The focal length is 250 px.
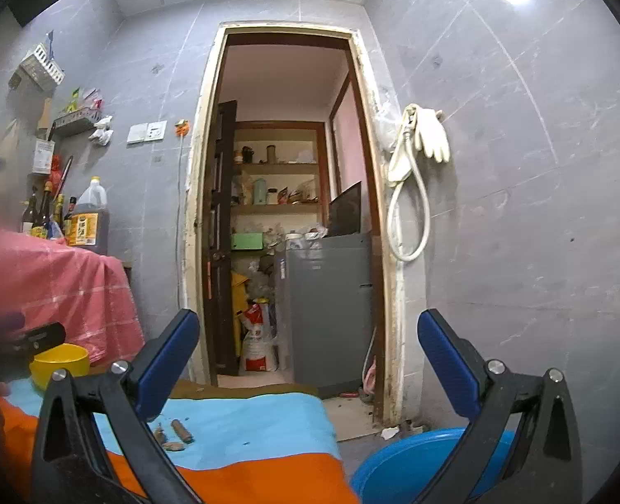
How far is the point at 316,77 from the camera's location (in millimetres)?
1743

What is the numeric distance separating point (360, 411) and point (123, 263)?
1.142 metres

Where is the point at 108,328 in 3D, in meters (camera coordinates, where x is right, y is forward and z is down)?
(-0.526, 0.486, 0.209)

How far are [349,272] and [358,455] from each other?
0.828 meters

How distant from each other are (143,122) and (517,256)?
129.0cm

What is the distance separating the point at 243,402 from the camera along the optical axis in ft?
0.954

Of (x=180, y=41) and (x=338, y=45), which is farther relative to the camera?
(x=338, y=45)

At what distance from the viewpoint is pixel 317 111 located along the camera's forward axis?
7.026 ft

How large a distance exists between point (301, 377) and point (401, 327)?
1.877ft

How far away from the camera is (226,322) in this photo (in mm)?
1493

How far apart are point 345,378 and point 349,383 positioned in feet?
0.140

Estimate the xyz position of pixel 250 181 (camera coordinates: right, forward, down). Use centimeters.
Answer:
(-51.3, 208.1, -60.7)

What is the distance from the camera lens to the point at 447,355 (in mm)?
82

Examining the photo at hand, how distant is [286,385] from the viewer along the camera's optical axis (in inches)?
13.78

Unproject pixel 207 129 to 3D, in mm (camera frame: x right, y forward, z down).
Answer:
(-388, 824, -459)

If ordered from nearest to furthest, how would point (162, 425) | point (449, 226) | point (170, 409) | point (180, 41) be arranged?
point (162, 425) < point (170, 409) < point (449, 226) < point (180, 41)

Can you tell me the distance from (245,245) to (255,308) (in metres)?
0.493

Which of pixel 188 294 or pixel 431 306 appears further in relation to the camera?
pixel 431 306

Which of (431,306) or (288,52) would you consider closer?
(431,306)

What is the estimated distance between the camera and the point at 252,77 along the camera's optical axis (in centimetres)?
164.2

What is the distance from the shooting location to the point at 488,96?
1.469ft

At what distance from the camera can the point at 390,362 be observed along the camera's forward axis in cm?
85.3

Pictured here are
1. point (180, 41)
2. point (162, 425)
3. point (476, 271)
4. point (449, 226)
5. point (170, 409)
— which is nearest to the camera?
point (162, 425)
